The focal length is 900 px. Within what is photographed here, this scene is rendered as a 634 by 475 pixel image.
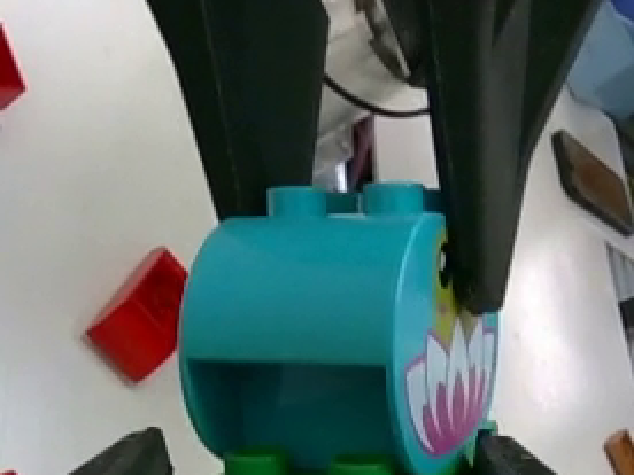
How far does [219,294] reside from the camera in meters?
0.12

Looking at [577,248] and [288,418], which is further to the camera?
[577,248]

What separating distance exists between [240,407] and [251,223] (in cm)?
2.7

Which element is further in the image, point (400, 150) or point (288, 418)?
point (400, 150)

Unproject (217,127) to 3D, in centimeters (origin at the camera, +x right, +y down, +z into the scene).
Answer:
(-1.5, -1.7, 14.4)

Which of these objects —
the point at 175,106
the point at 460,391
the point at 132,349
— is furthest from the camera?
the point at 175,106

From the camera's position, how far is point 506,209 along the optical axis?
0.471 feet

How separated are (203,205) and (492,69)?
35.7cm

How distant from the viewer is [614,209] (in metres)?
0.94

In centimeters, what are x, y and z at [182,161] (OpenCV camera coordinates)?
(-7.0, -3.8, 48.0)

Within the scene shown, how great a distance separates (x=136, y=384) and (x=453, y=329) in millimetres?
281

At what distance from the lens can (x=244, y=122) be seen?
0.15 m

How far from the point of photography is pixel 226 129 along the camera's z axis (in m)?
0.14

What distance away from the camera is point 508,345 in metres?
0.67

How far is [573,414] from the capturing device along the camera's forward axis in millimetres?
704

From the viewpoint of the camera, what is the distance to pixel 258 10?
155mm

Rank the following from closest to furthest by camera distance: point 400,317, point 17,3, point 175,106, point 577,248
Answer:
point 400,317 → point 17,3 → point 175,106 → point 577,248

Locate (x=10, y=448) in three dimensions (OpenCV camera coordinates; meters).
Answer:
(-0.116, 0.080, 0.337)

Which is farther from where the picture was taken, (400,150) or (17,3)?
(400,150)

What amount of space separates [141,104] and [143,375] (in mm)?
153

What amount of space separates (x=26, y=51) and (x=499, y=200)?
34.1 centimetres

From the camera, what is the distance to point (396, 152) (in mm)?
645

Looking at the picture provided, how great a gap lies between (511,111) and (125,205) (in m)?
0.32
